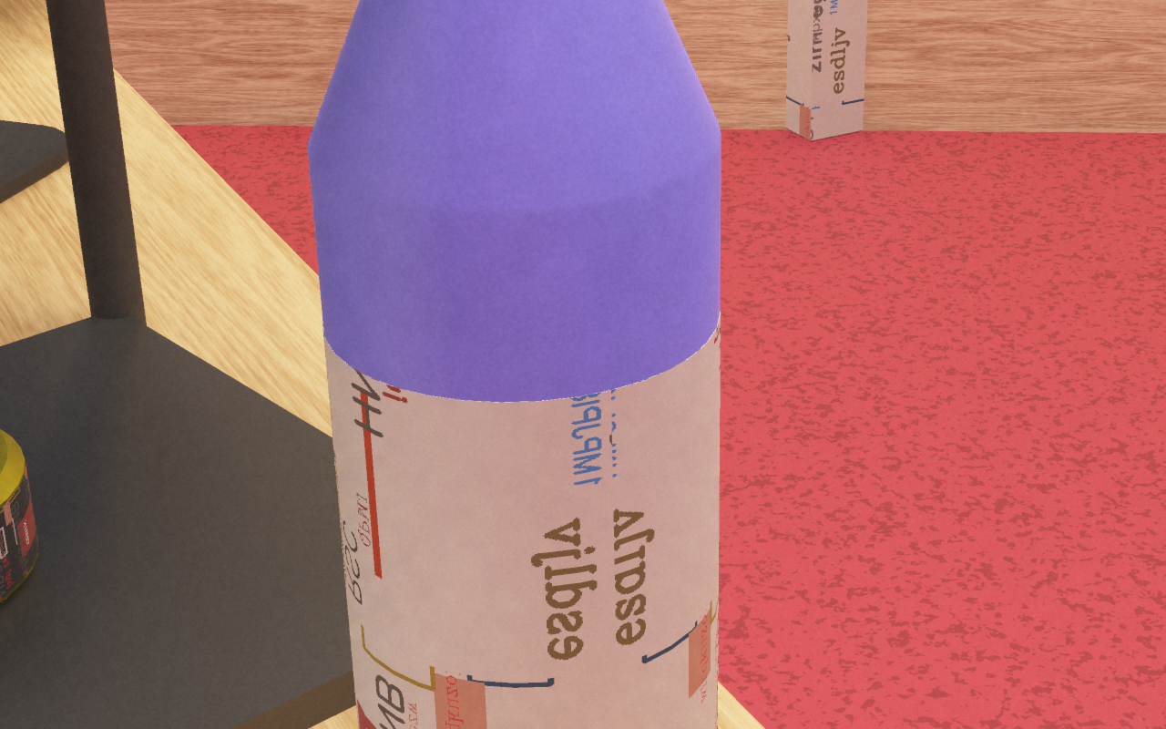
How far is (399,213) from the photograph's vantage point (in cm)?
34.6

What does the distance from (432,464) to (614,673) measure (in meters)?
0.06

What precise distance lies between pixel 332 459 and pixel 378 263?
0.925 feet

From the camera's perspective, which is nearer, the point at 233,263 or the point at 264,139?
the point at 233,263

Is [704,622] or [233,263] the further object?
[233,263]

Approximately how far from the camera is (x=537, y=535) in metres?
0.37

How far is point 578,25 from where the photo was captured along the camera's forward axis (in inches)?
13.45

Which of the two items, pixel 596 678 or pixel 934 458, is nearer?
pixel 596 678

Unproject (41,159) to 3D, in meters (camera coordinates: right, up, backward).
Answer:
(-0.235, 0.089, -0.883)

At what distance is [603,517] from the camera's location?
0.37 metres

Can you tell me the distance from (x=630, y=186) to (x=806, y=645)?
1.42m

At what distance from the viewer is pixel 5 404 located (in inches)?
26.29

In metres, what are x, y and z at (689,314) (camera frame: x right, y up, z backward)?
(0.019, 0.009, -0.367)

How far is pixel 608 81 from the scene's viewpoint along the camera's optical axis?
1.129ft

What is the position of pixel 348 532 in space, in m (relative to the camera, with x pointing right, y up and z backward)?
(-0.045, -0.033, -0.394)

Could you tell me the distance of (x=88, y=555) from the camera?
581 millimetres

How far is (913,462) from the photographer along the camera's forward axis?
6.602 ft

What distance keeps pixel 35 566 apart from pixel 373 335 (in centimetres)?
25.3

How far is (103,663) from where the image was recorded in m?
0.53

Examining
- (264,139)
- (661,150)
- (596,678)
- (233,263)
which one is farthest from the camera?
(264,139)

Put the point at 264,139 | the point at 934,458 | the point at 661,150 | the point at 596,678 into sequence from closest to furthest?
the point at 661,150
the point at 596,678
the point at 934,458
the point at 264,139

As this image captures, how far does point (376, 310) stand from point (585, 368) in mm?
38

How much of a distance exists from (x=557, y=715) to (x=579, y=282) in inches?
3.52
